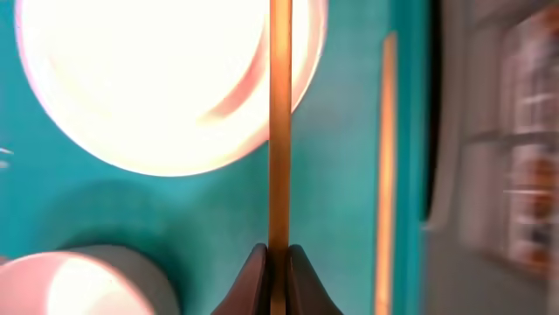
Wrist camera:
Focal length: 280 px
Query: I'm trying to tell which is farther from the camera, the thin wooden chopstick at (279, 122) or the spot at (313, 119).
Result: the spot at (313, 119)
